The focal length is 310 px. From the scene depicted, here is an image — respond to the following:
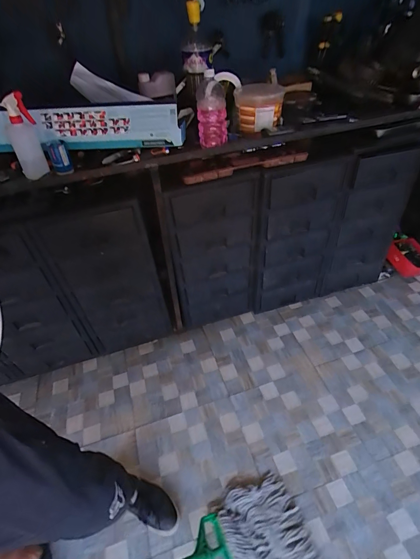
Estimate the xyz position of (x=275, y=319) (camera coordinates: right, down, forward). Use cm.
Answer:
(32.3, 20.1, 151.7)

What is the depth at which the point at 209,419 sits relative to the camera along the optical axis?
47.38 inches

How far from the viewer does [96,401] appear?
130.8 centimetres

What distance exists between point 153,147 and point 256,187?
377 millimetres

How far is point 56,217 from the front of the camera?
1000 millimetres

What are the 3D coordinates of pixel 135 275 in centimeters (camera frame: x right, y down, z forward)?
(-28.1, -1.5, 114.8)

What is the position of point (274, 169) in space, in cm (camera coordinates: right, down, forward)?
(23.2, -39.7, 110.5)

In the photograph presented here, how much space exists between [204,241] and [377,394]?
914 mm

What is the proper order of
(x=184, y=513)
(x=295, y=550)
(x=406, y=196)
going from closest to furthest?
(x=295, y=550) → (x=184, y=513) → (x=406, y=196)

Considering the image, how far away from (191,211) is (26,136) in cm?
53.3

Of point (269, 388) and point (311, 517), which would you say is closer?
point (311, 517)

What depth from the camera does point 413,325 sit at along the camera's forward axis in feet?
4.730

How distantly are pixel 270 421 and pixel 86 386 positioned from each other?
31.88 inches

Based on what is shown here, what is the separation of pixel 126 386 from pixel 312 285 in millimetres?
995

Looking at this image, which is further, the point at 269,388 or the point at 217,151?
the point at 269,388

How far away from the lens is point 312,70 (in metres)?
1.134

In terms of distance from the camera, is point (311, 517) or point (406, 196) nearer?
point (311, 517)

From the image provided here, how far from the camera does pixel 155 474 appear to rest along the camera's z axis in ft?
3.477

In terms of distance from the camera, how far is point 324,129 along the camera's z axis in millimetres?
1005

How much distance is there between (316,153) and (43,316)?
1.208 m

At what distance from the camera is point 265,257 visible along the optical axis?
1.299m

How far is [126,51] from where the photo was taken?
1.018 m

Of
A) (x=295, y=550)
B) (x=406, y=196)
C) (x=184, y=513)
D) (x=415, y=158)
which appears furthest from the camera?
(x=406, y=196)
